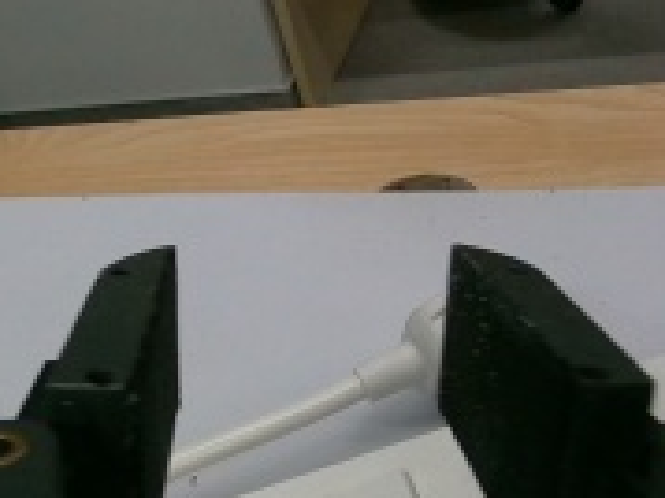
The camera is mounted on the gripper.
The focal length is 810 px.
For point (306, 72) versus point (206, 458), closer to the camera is point (206, 458).
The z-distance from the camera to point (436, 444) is 0.19m.
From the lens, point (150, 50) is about 1.48m away.
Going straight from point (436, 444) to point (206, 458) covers 0.06m.
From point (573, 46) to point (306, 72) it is 0.49m.
